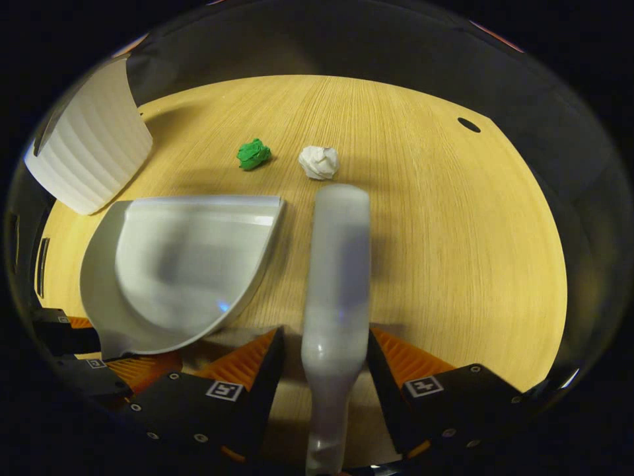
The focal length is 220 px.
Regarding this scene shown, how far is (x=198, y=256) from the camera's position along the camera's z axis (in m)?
0.167

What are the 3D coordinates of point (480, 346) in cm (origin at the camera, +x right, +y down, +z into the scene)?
(15.4, 11.4, 12.8)

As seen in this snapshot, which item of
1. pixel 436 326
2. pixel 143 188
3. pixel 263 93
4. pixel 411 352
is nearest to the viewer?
pixel 411 352

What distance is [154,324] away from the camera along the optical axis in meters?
0.136

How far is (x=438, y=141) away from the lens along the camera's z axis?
24.8 cm

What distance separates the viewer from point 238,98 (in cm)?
30.0

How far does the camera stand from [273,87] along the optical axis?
319mm

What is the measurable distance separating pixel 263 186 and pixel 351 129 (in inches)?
6.17

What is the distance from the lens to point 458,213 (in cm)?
19.0

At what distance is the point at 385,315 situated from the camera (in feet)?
0.485

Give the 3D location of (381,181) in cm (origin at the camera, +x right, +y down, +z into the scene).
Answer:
(6.7, -6.7, 20.6)

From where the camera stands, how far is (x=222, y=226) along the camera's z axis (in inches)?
7.09

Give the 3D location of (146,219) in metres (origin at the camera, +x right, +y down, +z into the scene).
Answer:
(-0.196, -0.026, 0.184)

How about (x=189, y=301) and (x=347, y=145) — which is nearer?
(x=189, y=301)

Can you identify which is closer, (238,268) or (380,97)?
(238,268)

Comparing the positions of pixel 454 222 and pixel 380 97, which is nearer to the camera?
pixel 454 222

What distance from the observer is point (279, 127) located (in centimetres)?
25.2

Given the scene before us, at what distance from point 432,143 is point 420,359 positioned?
298 mm

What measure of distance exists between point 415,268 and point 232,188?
198 millimetres

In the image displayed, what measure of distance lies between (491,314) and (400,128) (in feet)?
0.972

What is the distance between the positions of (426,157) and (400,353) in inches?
9.92

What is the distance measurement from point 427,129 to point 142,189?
0.432 m

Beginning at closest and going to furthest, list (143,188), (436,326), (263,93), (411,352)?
(411,352) → (436,326) → (143,188) → (263,93)
